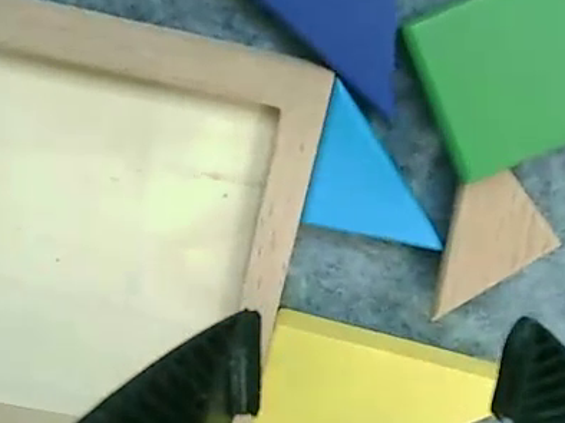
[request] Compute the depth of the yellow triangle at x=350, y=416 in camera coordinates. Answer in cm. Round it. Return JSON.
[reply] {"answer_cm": 17}
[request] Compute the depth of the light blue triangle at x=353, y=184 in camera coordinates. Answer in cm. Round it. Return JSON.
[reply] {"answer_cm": 14}
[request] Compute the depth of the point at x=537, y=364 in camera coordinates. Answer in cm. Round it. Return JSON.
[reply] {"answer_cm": 11}
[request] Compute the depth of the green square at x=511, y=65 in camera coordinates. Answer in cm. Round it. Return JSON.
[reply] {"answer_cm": 13}
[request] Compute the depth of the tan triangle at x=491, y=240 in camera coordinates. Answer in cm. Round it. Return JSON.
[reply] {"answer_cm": 14}
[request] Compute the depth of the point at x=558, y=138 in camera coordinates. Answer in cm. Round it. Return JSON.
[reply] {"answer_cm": 13}
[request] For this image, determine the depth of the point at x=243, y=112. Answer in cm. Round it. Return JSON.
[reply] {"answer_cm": 14}
